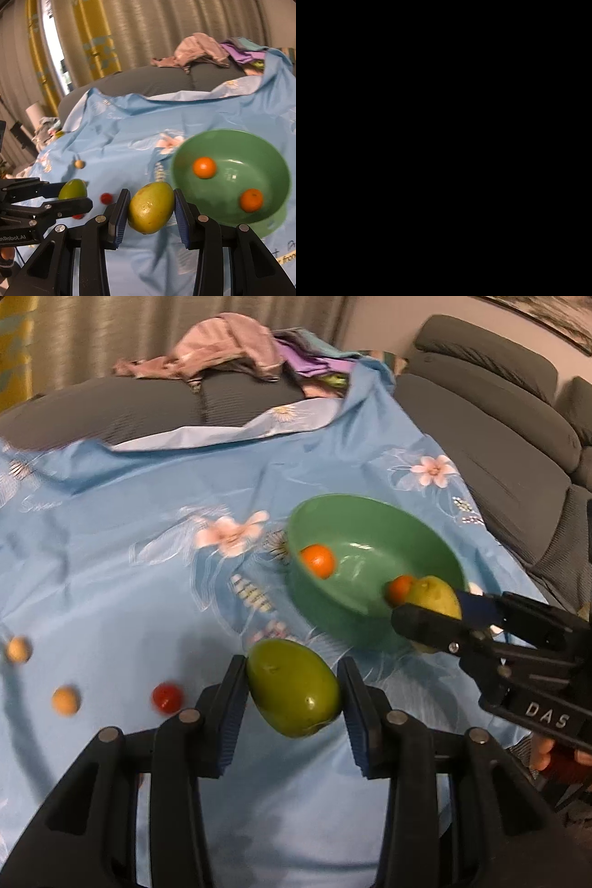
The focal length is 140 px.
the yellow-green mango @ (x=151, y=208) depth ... 9.1 cm
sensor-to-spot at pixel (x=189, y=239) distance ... 6.2 cm
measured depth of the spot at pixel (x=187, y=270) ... 13.5 cm
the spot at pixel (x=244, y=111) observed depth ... 41.8 cm
